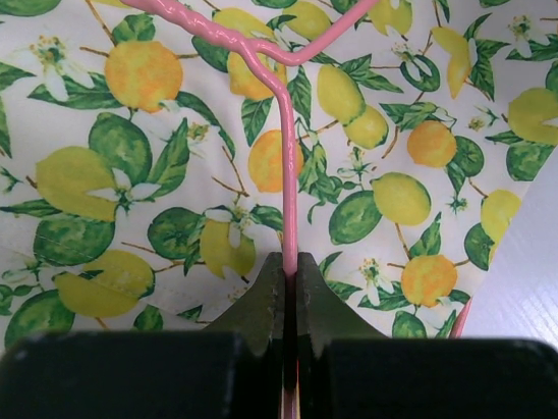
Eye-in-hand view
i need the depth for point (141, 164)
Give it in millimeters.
130
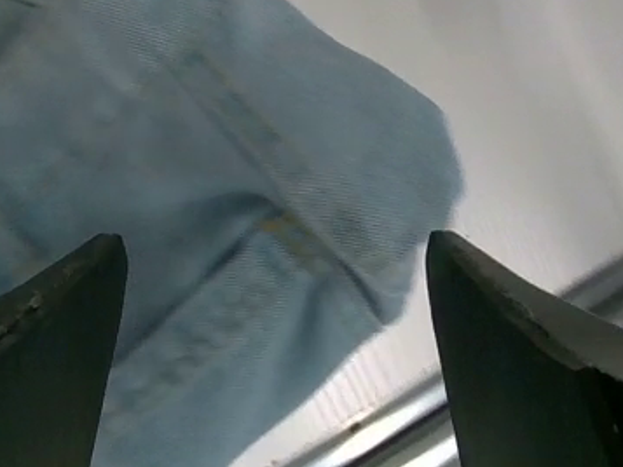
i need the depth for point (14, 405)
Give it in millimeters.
91
